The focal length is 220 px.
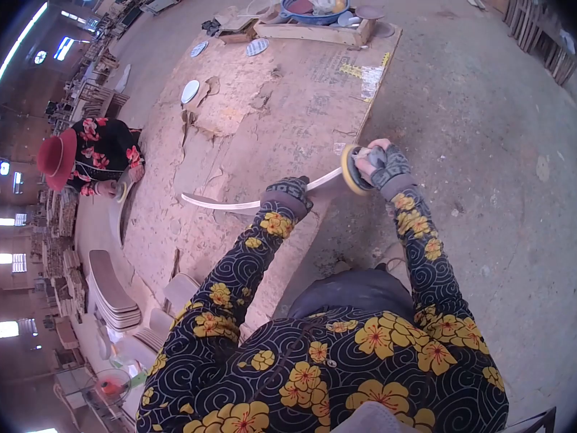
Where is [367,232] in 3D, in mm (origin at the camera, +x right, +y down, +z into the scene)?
(496, 100, 1339)

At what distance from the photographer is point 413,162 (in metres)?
1.238

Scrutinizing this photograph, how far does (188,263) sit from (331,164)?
65.8cm

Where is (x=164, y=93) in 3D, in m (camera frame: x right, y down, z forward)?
(-0.710, -0.718, 0.986)

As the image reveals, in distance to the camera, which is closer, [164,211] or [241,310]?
[241,310]

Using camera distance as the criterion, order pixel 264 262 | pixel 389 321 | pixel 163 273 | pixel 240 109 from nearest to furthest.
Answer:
pixel 389 321, pixel 264 262, pixel 240 109, pixel 163 273

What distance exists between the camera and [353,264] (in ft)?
4.429

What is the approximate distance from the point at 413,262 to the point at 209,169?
0.744 meters

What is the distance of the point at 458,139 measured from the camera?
1109 millimetres

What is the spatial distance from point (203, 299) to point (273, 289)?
1.265ft

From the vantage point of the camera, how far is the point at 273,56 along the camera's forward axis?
73.9cm

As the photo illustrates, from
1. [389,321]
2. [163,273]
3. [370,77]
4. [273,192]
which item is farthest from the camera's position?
[163,273]

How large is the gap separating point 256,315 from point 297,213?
0.437 m

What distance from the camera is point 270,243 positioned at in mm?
430

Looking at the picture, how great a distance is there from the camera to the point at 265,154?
0.713 m

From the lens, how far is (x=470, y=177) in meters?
1.069

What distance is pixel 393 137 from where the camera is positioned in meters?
1.279

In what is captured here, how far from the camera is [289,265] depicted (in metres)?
0.674

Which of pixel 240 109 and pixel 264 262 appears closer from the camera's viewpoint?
pixel 264 262

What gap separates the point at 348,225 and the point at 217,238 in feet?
2.895

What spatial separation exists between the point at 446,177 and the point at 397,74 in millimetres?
845

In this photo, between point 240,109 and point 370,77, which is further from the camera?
point 240,109

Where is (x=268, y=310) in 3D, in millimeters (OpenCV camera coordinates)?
(-68, 309, 685)
